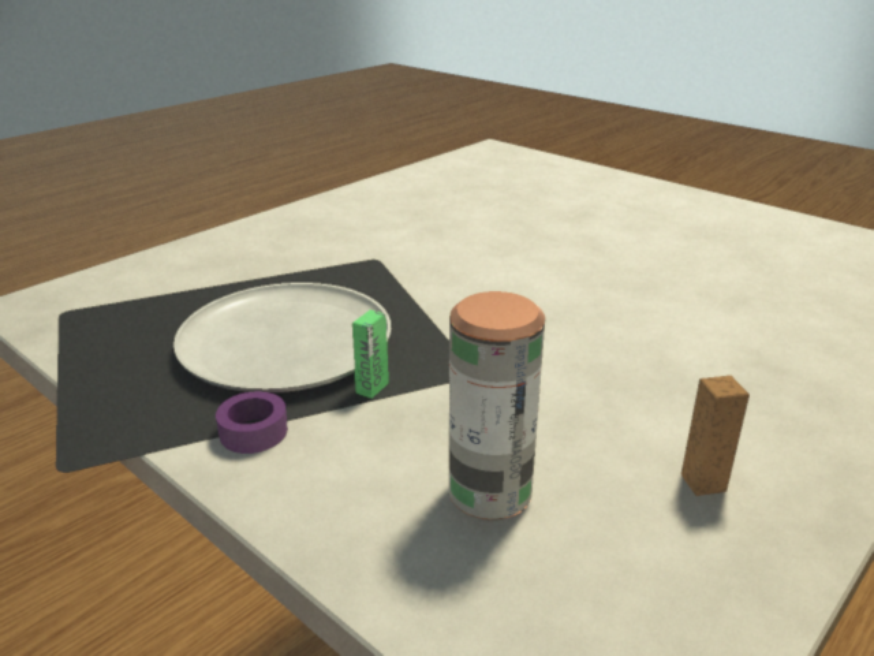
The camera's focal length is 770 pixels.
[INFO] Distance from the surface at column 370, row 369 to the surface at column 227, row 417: 0.108 m
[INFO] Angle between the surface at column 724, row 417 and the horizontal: 90 deg
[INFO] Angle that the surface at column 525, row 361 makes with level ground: 90 deg
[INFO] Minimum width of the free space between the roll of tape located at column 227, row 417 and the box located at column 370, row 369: 0.060 m
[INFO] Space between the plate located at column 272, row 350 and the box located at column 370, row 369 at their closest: 0.006 m
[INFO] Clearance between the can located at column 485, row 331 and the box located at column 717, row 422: 0.102 m
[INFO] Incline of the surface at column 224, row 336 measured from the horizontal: 0 deg
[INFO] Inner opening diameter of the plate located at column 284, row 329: 0.174 m
